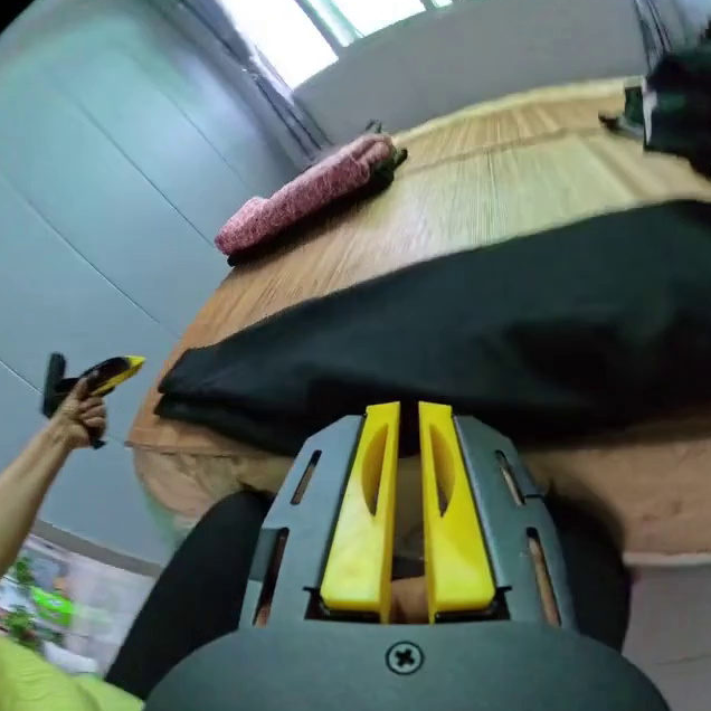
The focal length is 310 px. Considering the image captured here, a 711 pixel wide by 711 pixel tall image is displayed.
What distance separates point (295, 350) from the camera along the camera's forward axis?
45.3 cm

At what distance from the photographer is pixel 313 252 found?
83.9 centimetres

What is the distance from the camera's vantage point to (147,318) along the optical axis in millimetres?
1568

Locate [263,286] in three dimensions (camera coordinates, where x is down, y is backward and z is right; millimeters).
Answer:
(-203, -902, -268)

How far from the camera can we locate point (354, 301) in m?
0.443

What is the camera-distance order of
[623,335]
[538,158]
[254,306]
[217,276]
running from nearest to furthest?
[623,335], [538,158], [254,306], [217,276]

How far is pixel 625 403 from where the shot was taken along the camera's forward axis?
170 millimetres

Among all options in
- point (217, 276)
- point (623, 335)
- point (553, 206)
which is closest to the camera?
point (623, 335)

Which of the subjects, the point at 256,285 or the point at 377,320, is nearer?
the point at 377,320

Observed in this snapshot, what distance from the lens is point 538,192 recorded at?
46.9 cm

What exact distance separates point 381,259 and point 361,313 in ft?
0.700

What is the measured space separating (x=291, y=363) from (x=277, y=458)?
12.9 cm

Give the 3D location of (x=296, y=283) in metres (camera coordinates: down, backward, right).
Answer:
(-0.175, -0.756, -0.142)

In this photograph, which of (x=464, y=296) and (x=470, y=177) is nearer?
(x=464, y=296)

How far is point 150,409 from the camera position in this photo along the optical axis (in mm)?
828

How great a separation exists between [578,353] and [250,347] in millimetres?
517

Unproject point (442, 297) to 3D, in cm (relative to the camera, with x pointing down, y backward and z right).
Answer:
(-6.5, -33.5, 9.3)

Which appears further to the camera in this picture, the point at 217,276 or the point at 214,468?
the point at 217,276

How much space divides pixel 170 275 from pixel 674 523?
2174 mm

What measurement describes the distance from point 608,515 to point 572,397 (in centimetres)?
11.4

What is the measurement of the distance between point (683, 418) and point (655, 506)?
7.7cm

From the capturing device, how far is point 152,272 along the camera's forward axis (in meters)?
1.621

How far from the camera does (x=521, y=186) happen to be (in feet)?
1.682
